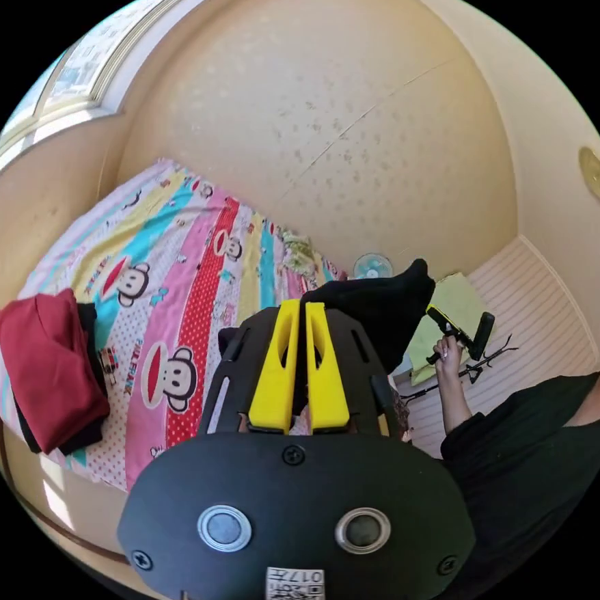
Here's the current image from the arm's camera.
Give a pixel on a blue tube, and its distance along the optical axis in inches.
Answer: No blue tube in view, so I can't say.
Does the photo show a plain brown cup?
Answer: no
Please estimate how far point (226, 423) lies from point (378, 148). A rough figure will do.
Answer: 56 inches or so.
